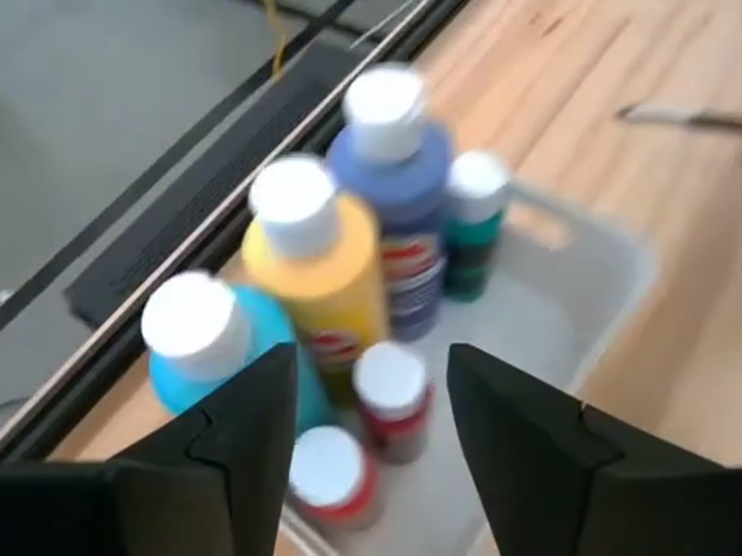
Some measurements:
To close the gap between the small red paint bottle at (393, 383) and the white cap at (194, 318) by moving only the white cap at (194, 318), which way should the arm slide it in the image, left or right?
Right
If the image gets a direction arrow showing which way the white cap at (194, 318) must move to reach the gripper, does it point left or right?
Right
